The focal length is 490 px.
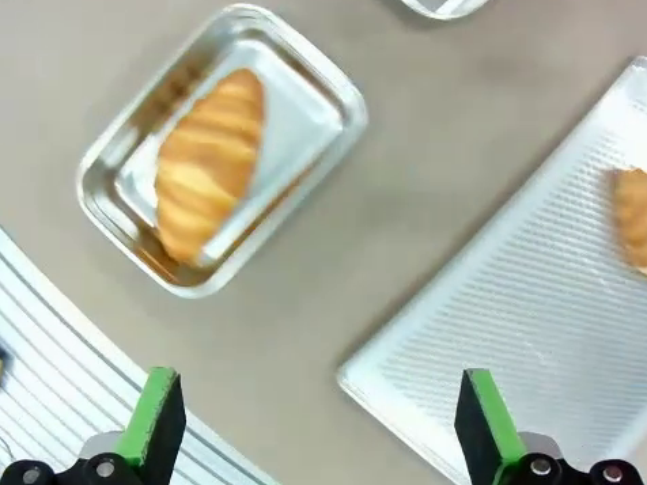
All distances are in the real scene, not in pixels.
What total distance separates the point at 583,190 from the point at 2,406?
723 millimetres

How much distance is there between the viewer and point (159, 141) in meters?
0.355

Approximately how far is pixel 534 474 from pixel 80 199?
31.5 cm

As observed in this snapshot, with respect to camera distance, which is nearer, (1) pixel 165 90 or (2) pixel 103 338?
(1) pixel 165 90

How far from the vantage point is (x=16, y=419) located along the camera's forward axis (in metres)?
0.537

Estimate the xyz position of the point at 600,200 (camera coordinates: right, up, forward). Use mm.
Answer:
(244, 37, 387)

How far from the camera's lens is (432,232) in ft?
1.264

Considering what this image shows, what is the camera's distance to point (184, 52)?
30.1 cm

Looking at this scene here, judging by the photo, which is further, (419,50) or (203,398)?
(203,398)

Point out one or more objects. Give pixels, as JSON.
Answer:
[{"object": "filled container", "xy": [321, 94]}]

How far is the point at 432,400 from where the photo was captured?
0.406 meters

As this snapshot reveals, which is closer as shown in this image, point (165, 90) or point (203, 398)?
point (165, 90)

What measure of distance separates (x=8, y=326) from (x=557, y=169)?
0.626m

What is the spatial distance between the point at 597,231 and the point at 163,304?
1.241 feet

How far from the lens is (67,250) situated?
37.3cm

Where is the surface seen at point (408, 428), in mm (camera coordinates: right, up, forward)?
(75, -164, 408)

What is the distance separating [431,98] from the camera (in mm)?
369

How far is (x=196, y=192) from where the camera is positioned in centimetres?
32.6
